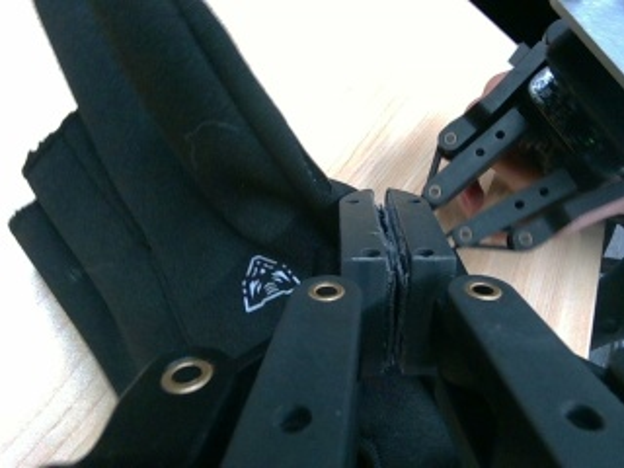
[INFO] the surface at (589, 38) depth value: 4 in
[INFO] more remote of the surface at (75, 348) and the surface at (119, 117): the surface at (119, 117)
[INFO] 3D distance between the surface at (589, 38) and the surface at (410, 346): 4 in
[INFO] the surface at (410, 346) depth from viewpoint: 4 in
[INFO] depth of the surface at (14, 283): 6 in
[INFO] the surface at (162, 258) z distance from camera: 6 in
